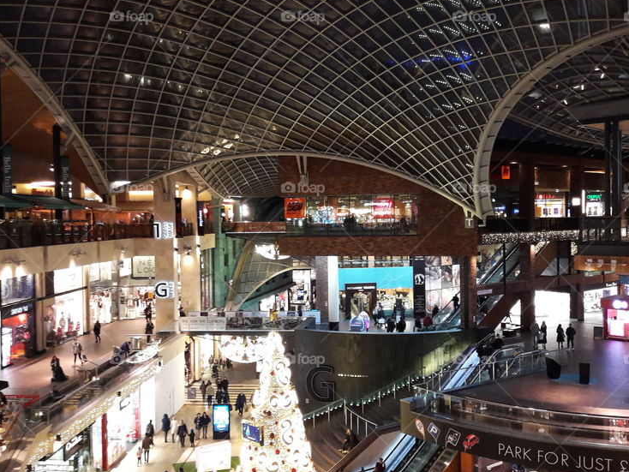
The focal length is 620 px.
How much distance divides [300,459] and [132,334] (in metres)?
19.1

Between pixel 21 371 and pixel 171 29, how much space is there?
66.1ft

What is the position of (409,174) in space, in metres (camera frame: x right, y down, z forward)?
(6.24, -4.07, 41.08)

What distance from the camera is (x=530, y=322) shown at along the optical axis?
1887 inches

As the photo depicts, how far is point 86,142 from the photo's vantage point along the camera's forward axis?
40824 mm

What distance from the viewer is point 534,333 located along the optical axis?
45.6 meters

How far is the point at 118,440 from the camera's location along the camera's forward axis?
32.6 meters

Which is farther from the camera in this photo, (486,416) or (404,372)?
(404,372)

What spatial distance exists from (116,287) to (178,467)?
22258 mm

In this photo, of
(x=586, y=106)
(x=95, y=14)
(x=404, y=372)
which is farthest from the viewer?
(x=404, y=372)

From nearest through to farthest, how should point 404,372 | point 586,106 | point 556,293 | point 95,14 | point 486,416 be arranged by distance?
point 486,416, point 586,106, point 95,14, point 404,372, point 556,293

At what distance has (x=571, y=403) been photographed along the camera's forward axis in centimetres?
2449

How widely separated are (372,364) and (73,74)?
83.1ft

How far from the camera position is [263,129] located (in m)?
42.3

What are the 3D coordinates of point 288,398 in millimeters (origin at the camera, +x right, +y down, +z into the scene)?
(-1172, 7262, 27388)

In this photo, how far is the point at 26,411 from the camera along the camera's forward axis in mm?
20537

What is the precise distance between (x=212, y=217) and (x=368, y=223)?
24.5m

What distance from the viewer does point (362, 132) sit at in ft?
134

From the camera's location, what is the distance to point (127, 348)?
31.7 m

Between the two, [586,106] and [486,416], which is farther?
[586,106]

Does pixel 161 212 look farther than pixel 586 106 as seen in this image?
Yes

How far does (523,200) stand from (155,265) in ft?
97.5

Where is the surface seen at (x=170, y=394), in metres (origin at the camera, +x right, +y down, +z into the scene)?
(-9.65, 10.66, 40.92)
